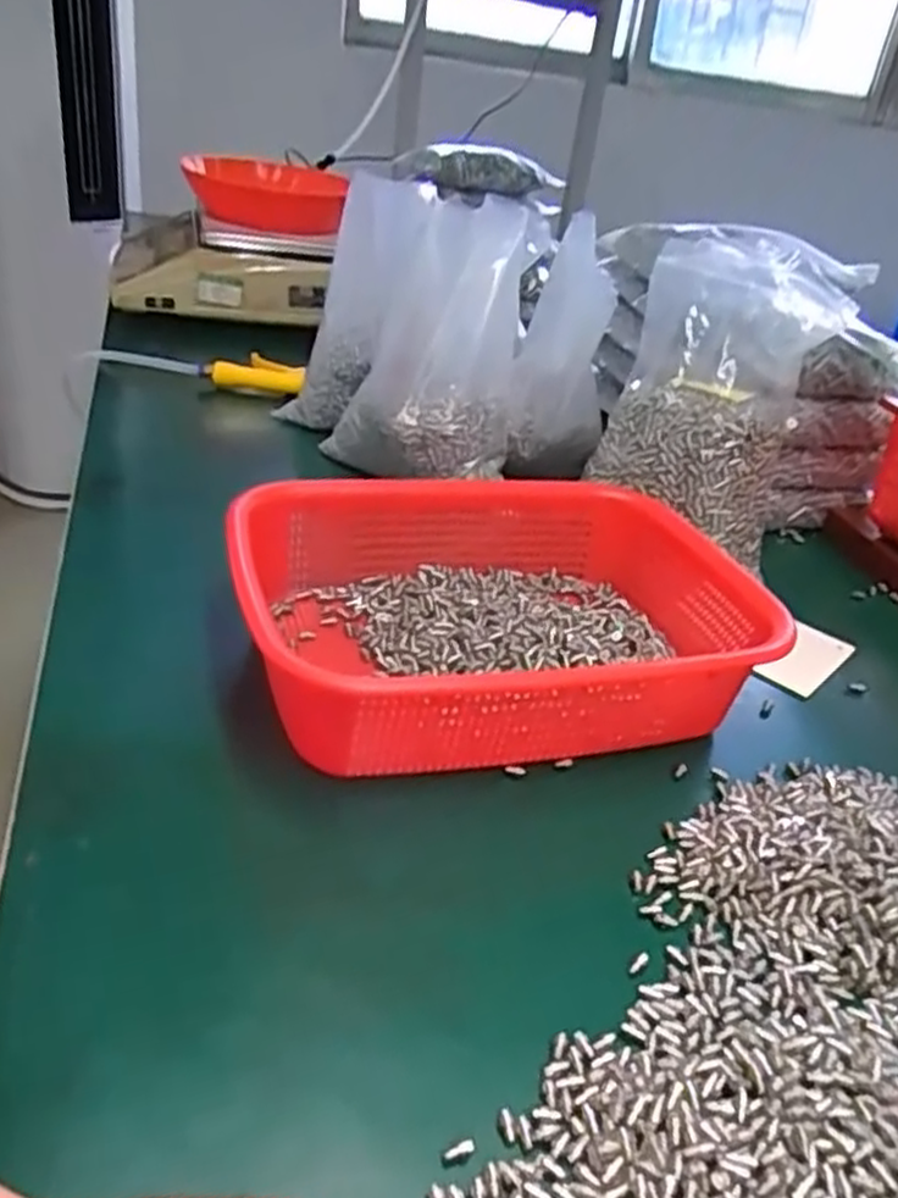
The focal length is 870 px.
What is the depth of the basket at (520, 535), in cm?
49.9
